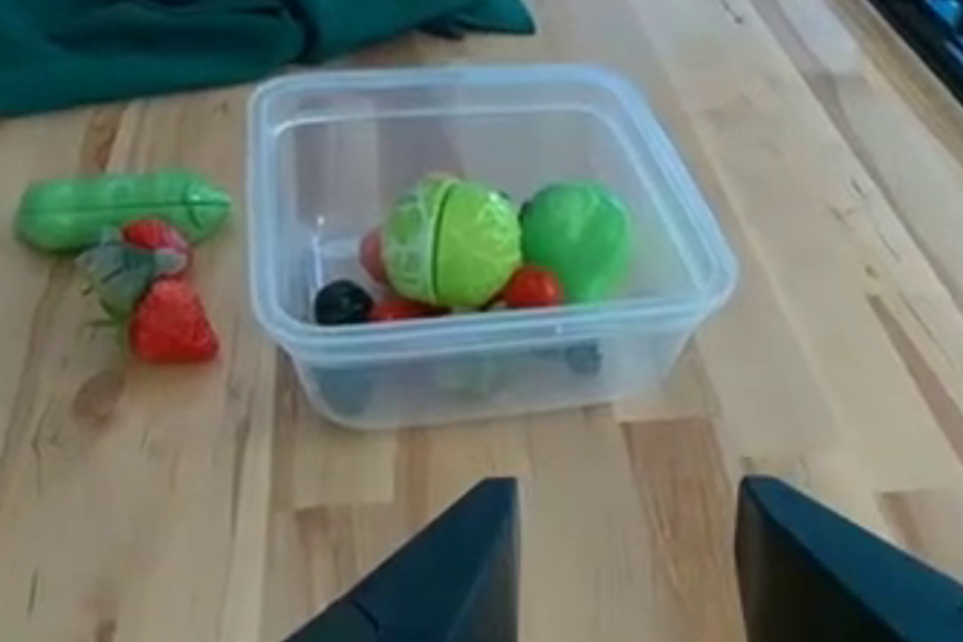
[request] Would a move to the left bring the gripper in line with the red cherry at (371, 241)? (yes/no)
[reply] Yes.
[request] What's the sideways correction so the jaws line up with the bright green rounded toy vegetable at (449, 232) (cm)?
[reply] The sideways correction needed to align the end effector with the bright green rounded toy vegetable at (449, 232) is 5.1 centimeters to the left.
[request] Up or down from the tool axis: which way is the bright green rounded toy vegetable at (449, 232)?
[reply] In the end effector's frame, the vertical direction toward the bright green rounded toy vegetable at (449, 232) is down.
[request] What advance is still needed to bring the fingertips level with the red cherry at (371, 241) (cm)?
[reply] The gripper's remaining advance to be level with the red cherry at (371, 241) is 30.0 centimeters.
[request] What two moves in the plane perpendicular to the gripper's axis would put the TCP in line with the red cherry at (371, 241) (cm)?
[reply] Aligning the claw with the red cherry at (371, 241) in the gripper's own frame takes 8.9 centimeters to the left and 4.0 centimeters down.
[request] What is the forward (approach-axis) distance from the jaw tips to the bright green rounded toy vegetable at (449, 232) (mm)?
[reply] The forward distance from the fingertips along the gripper's pointing direction to the bright green rounded toy vegetable at (449, 232) is 258 millimeters.
